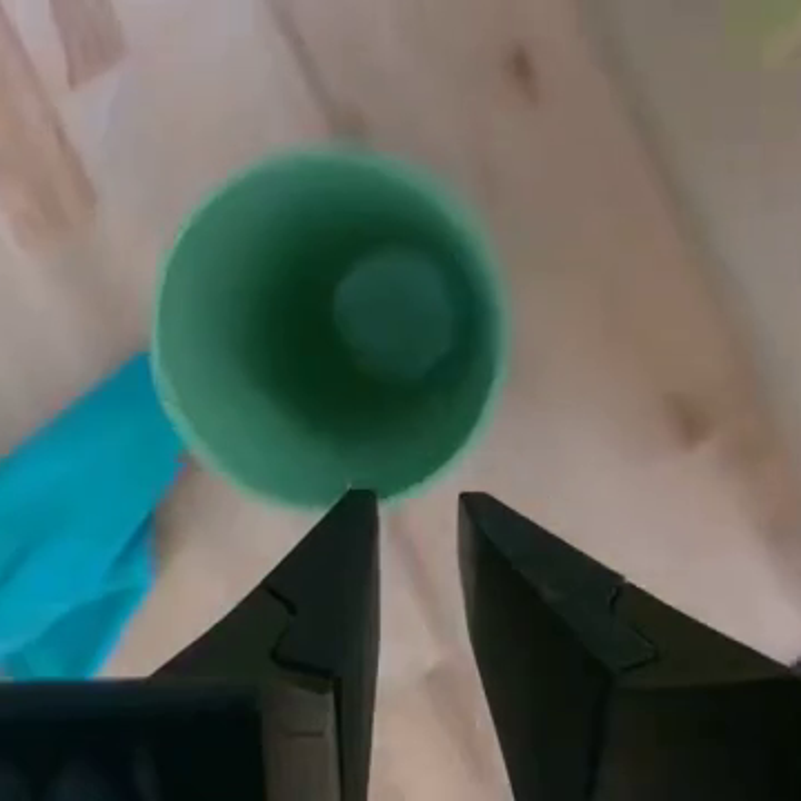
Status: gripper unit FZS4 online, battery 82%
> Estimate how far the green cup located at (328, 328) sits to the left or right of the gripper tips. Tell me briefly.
That's 1.0 inches left.
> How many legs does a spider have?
Eight legs.
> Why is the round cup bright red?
It isn't red; the cup is green.
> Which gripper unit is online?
FZS4
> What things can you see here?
A cup, some blue material, a wooden surface and two dark gripper fingers.
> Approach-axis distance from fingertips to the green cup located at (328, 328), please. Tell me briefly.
Approximately 7.4 inches.
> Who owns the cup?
The photo can't tell that.
